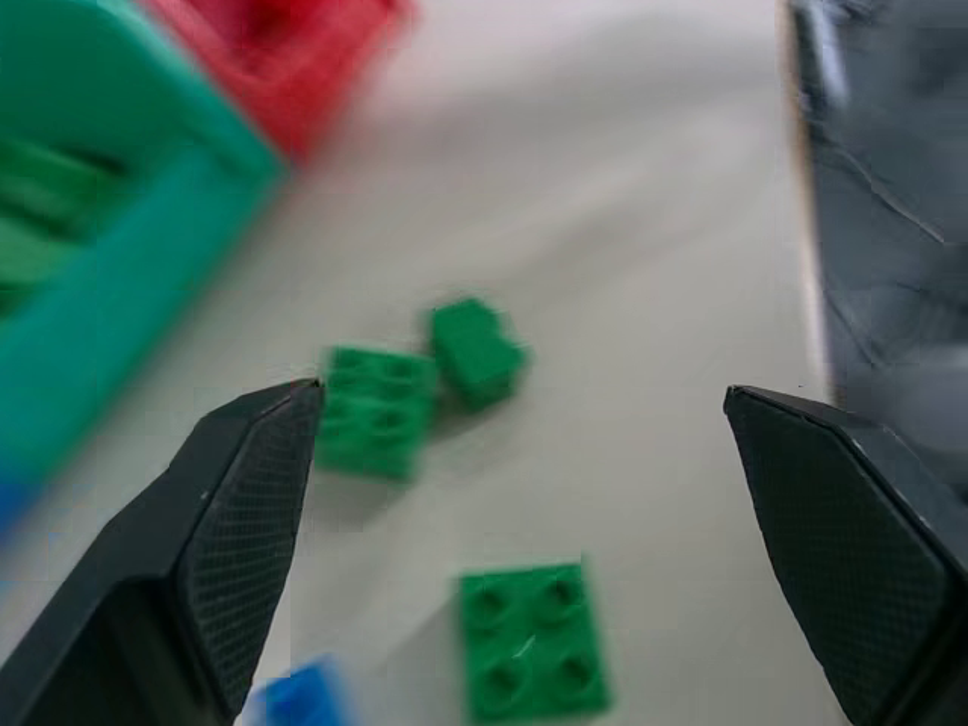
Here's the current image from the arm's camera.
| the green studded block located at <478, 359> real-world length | 35 millimeters. |
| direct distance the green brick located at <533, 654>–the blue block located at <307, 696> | 52 millimeters. |
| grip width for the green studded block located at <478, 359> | 23 millimeters. |
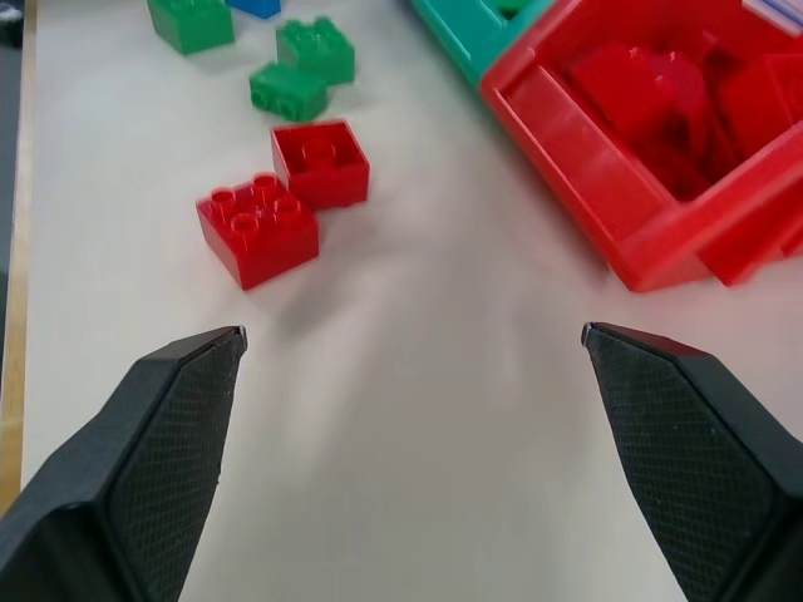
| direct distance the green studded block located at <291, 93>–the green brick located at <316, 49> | 36 millimeters. |
